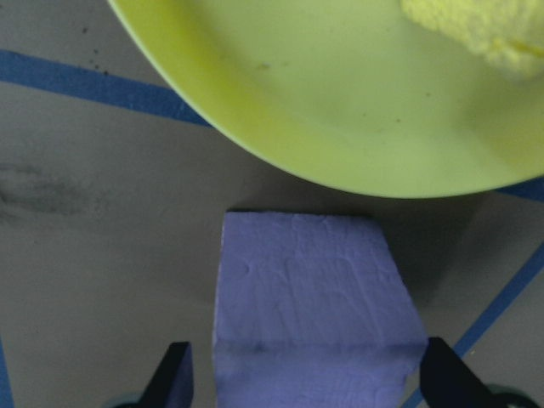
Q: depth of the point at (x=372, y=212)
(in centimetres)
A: About 15.7 centimeters
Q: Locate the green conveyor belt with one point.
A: No green conveyor belt in view, so I can't say.
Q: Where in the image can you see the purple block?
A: (x=310, y=315)
